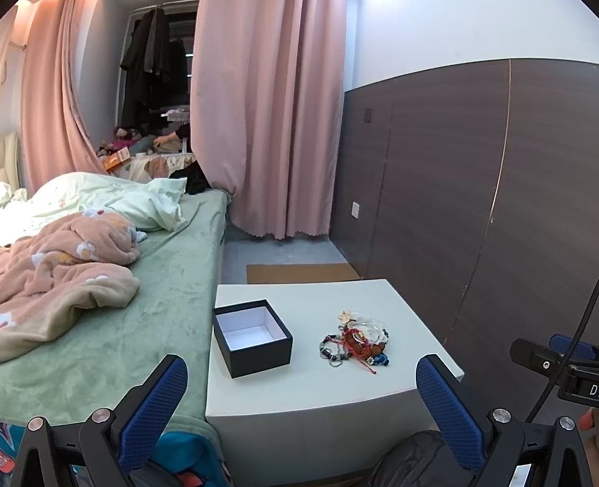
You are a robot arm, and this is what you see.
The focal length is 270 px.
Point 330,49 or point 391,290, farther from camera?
point 330,49
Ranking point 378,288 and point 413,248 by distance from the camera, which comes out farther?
point 413,248
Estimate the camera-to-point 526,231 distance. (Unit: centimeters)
57.9 cm
